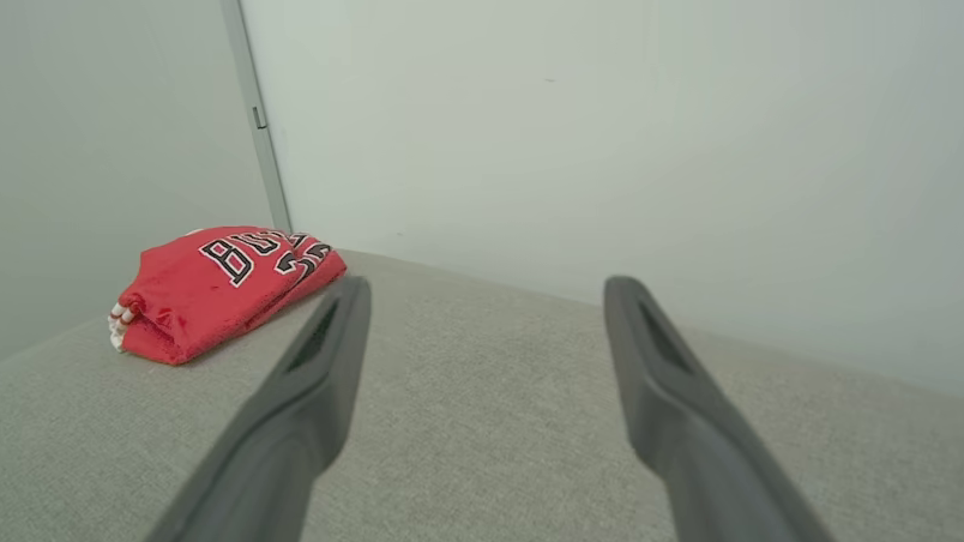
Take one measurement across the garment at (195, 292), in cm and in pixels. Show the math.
True size ~ 18.6 cm
Edge pixels: (111, 333), (311, 236)
Size in pixels = sqrt((311 - 111)**2 + (333 - 236)**2) = 222 px
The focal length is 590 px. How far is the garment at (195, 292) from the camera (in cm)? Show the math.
Depth = focal length * true size / size in pixels = 590 * 18.6 / 222 = 49.4 cm
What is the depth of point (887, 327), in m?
0.518
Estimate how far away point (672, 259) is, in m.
0.620
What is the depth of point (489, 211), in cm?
74.7
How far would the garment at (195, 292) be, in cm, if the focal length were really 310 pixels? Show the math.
Depth = focal length * true size / size in pixels = 310 * 18.6 / 222 = 26.0 cm
